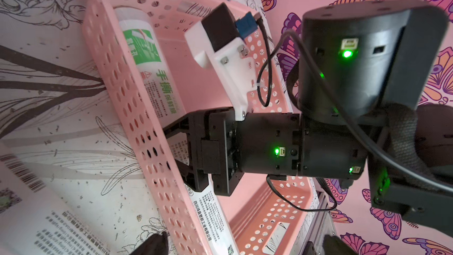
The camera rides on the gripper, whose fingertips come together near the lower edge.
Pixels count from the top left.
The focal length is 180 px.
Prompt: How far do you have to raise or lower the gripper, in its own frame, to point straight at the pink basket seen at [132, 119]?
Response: up 3.2 centimetres

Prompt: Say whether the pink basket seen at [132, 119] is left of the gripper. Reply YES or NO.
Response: YES

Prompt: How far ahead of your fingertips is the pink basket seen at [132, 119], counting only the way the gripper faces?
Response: about 9.6 centimetres

